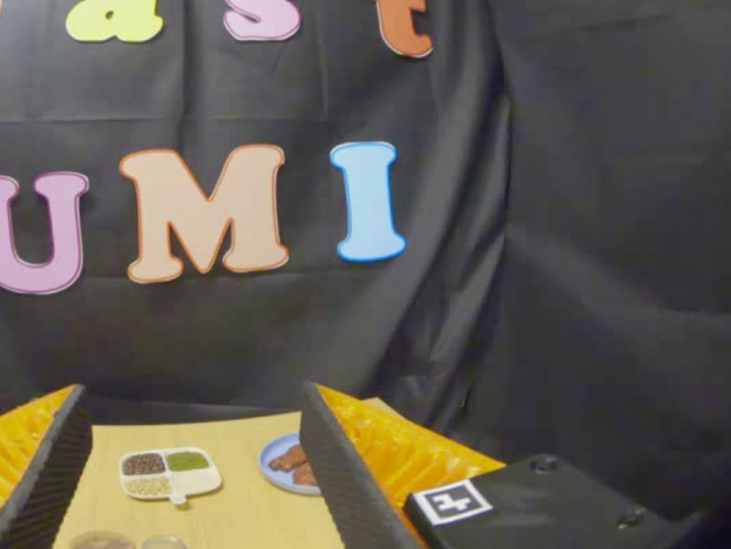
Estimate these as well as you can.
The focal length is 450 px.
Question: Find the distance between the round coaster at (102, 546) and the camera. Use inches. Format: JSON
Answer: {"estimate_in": 16.8}

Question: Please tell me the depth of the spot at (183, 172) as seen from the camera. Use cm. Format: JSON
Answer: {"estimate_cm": 87.2}

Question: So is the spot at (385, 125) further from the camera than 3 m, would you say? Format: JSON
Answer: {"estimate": false}

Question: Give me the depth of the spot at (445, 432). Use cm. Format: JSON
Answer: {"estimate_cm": 116.6}

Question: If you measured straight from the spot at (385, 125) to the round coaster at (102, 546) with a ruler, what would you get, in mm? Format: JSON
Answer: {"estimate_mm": 1106}

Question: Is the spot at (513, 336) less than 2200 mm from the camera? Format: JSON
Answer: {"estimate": true}

